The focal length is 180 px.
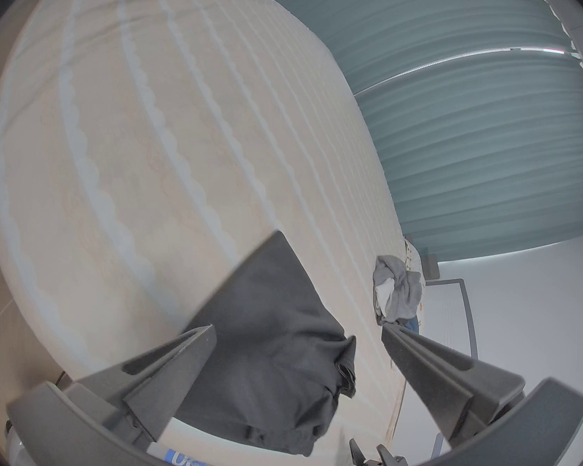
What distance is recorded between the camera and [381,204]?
2.622 ft

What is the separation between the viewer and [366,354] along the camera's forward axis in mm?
395

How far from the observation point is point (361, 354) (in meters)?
0.368

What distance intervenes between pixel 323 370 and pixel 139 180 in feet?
1.059

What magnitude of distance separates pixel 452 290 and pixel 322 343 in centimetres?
153.5

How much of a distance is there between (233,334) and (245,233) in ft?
0.336

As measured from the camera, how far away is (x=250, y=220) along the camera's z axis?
7.92 inches

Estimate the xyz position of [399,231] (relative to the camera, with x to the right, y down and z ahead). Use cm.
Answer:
(76.5, -1.7, 116.0)

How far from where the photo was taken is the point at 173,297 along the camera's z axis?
0.124m

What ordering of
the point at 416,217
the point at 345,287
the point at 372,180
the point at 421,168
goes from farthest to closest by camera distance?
the point at 416,217, the point at 421,168, the point at 372,180, the point at 345,287

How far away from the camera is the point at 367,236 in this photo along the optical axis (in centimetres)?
51.4

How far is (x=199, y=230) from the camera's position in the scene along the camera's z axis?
0.507ft

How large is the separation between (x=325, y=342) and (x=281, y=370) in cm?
9.5

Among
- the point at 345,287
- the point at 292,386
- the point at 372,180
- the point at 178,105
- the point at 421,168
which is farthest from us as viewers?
the point at 421,168

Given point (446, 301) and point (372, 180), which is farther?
point (446, 301)

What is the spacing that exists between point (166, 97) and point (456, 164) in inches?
67.79

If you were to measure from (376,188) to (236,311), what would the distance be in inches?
31.73

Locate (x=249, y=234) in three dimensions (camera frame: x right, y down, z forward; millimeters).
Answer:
(-46, 1, 198)

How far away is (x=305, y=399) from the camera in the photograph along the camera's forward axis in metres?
0.187

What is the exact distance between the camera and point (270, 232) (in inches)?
8.72

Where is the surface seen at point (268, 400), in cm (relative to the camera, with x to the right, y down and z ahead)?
(-2.6, 17.8, 14.6)

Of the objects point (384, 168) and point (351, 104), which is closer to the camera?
point (351, 104)

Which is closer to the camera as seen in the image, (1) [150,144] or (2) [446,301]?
(1) [150,144]
